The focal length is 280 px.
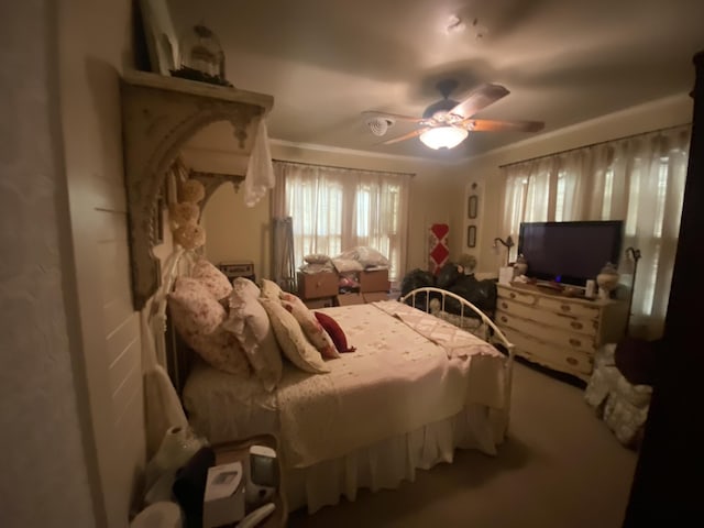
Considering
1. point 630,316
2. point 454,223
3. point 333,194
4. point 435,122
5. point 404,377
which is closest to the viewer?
point 404,377

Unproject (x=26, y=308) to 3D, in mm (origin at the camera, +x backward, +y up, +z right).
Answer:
(-429, -68, -499)

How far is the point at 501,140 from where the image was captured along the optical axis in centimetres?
361

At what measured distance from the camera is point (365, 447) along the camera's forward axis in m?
1.50

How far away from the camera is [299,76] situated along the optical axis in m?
2.15

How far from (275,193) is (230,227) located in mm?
742

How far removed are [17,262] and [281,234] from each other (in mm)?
3438

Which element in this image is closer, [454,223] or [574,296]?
[574,296]

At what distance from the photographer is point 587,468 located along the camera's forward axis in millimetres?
1762

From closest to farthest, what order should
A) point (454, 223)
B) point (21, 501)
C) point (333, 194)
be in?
point (21, 501) → point (333, 194) → point (454, 223)

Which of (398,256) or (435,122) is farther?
(398,256)

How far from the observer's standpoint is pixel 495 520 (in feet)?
4.67

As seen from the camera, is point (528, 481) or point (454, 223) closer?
point (528, 481)

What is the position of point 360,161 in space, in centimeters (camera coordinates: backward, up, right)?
(-419, 154, 12)

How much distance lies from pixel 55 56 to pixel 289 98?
2330 millimetres

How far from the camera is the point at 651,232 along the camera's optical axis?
8.49 feet

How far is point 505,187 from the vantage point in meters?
3.80

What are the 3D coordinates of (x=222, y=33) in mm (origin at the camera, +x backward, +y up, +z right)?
(-1680, 1384, -776)

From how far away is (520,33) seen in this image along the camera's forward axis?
166cm

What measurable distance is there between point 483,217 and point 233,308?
3991 millimetres

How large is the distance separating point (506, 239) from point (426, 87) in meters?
2.42

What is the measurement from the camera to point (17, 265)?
414mm

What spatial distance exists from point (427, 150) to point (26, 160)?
4.29 m
